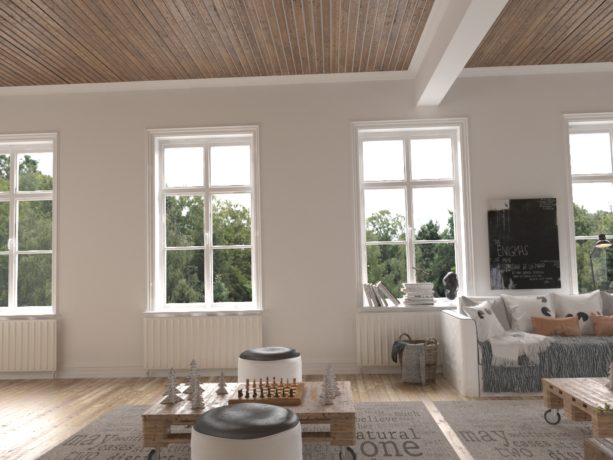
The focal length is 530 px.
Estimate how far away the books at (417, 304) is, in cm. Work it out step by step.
Edges: (403, 304), (434, 304)
Real span ≈ 31.9 cm
Span in the image = 434 − 403 = 31 px
Depth = focal length × real span ÷ span in the image = 530 × 31.9 ÷ 31 = 545.4 cm
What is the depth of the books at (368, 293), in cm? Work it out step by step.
Edges: (364, 283), (371, 306)
Real span ≈ 24.9 cm
Span in the image = √((371 − 364)² + (306 − 283)²) = 24 px
Depth = focal length × real span ÷ span in the image = 530 × 24.9 ÷ 24 = 549.9 cm
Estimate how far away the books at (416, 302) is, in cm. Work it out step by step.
Edges: (402, 302), (435, 302)
Real span ≈ 34.0 cm
Span in the image = 435 − 402 = 33 px
Depth = focal length × real span ÷ span in the image = 530 × 34.0 ÷ 33 = 546.1 cm
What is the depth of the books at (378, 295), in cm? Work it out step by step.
Edges: (375, 284), (382, 306)
Real span ≈ 23.8 cm
Span in the image = √((382 − 375)² + (306 − 284)²) = 23 px
Depth = focal length × real span ÷ span in the image = 530 × 23.8 ÷ 23 = 548.4 cm
